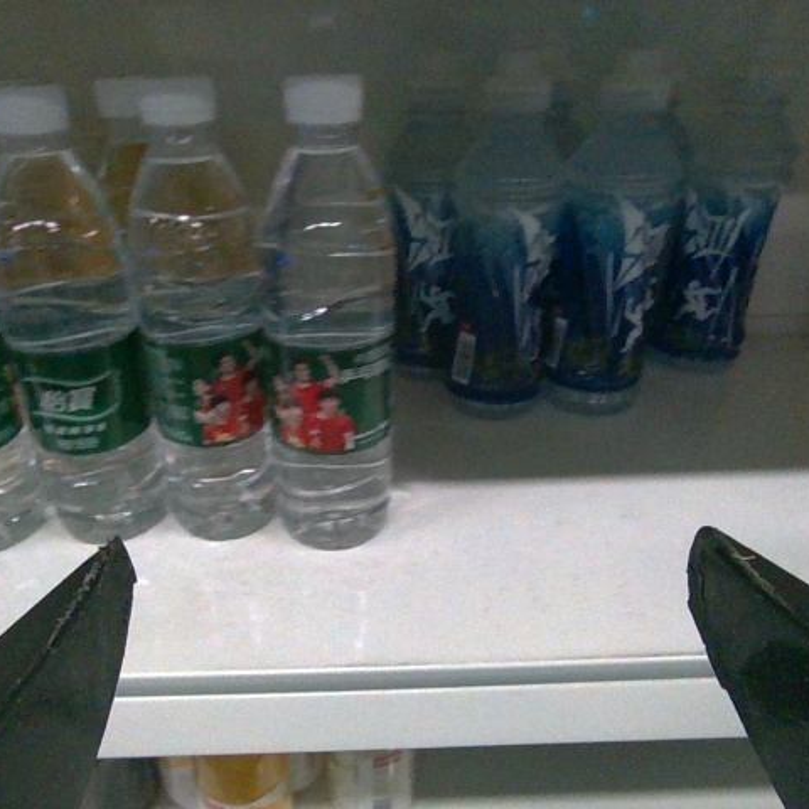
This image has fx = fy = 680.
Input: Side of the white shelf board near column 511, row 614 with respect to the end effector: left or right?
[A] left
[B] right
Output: [B] right
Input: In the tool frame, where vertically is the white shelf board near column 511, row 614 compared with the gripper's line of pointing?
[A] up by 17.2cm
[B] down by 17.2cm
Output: [B] down by 17.2cm
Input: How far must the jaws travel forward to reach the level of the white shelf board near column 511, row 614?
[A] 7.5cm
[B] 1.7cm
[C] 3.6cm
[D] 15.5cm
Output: [D] 15.5cm
